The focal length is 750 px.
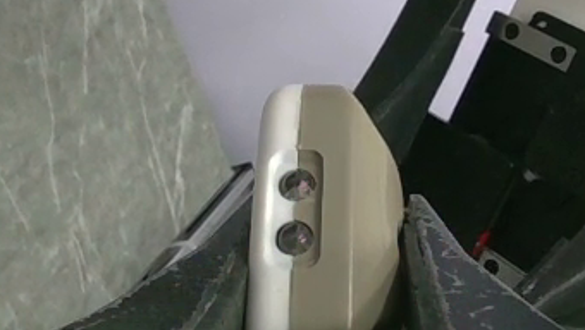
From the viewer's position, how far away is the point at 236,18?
2.462 feet

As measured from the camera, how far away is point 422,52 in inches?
9.80

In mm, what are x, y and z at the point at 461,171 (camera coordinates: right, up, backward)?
(61, -2, -260)

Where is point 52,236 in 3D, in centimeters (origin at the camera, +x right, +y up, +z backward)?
(-15.0, -4.4, -49.4)

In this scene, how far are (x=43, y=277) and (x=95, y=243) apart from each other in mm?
61

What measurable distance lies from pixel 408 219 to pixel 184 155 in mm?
577

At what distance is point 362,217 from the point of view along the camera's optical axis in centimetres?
10.6

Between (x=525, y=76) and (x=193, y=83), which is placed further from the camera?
(x=193, y=83)

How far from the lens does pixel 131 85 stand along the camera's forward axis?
2.074ft

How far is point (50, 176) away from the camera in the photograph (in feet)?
1.660

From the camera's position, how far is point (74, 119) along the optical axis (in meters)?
0.549

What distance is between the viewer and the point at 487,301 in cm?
9.0

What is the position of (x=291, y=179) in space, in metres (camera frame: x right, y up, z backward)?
(0.000, -0.002, -0.109)

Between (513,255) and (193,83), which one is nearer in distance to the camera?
(513,255)

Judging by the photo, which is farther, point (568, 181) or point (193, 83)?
point (193, 83)

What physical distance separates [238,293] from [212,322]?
0.012 metres

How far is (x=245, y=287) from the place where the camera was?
0.101 m

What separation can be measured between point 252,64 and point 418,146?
0.510 m

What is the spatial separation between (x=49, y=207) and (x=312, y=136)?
41.9cm

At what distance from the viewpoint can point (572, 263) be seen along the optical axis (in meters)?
0.196

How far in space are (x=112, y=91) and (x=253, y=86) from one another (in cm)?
19.9
